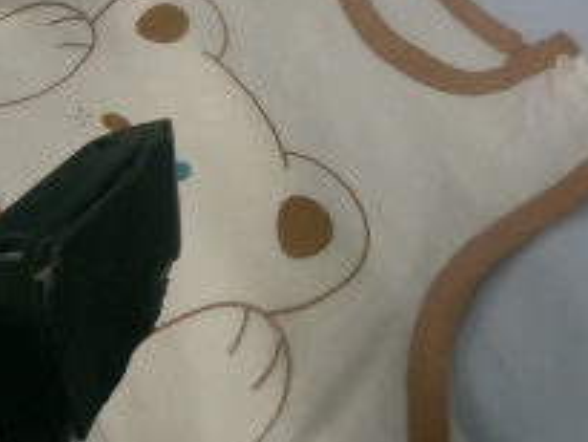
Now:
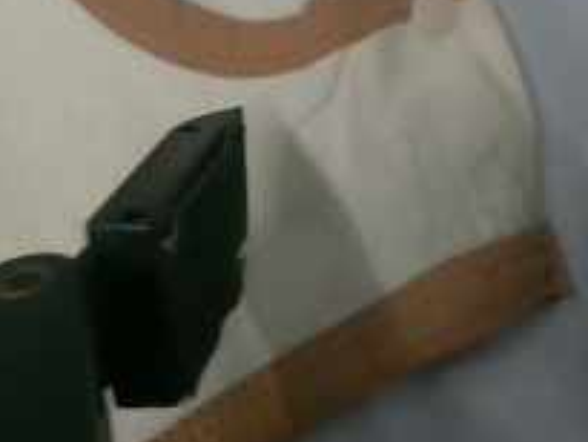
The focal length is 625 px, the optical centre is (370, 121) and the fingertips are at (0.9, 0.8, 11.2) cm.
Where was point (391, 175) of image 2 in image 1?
[559, 128]
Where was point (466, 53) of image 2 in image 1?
[579, 80]
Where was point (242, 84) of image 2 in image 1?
[479, 98]
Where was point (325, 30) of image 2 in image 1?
[517, 74]
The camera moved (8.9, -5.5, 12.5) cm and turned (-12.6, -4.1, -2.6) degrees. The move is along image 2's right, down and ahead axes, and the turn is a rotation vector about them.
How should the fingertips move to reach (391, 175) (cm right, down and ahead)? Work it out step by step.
Same point in image 1: (559, 128)
Lens distortion: small
Without the rotation = (559, 128) rotated by (12.6, 4.1, 2.6) degrees = (616, -3)
Shift in x = 616 - 391 = 225 px
Pixels from centre = 616 - 370 = 246 px
Depth = (focal length × move right - pixels from centre × move ahead) / shift = (625 × 8.9 - 246 × 12.5) / 225 = (5562.5 - 3075) / 225 = 2487.5 / 225 = 11.1 cm
Right of the camera = (x - centre x) × depth / focal length = (391 - 370) × 11.1 / 625 = 0.4 cm
Down from the camera = (y - centre y) × depth / focal length = (175 - 121) × 11.1 / 625 = 1.0 cm
Offset = (right, down, depth) - fingertips = (0.4, 1.0, 11.1) - (0.9, 0.8, 11.2) = (-0.5, 0.2, -0.1) cm
Is that point where the fingertips would close? yes
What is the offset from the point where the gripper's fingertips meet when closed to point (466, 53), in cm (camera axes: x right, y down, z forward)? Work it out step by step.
Same point in image 1: (579, 80)
Lens distortion: small
Without the rotation = (579, 80) rotated by (12.6, 4.1, 2.6) degrees = (645, -54)
Shift in x = 645 - 466 = 179 px
Pixels from centre = 645 - 370 = 275 px
Depth = (focal length × move right - pixels from centre × move ahead) / shift = (625 × 8.9 - 275 × 12.5) / 179 = (5562.5 - 3437.5) / 179 = 2125 / 179 = 11.9 cm
Right of the camera = (x - centre x) × depth / focal length = (466 - 370) × 11.9 / 625 = 1.8 cm
Down from the camera = (y - centre y) × depth / focal length = (53 - 121) × 11.9 / 625 = -1.3 cm
Offset = (right, down, depth) - fingertips = (1.8, -1.3, 11.9) - (0.9, 0.8, 11.2) = (0.9, -2.1, 0.7) cm
Is that point where the fingertips would close? no
